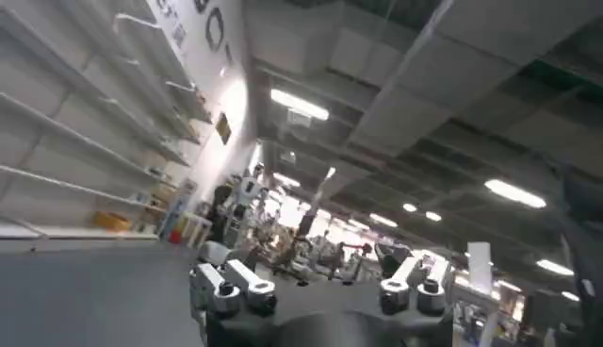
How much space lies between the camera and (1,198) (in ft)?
5.605
